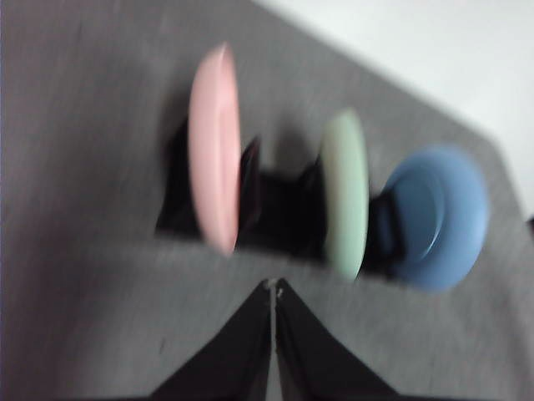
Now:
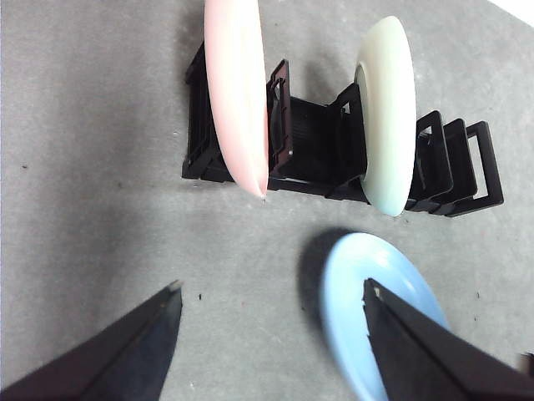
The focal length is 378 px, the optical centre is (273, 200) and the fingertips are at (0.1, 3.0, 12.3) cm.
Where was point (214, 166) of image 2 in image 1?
[186, 224]
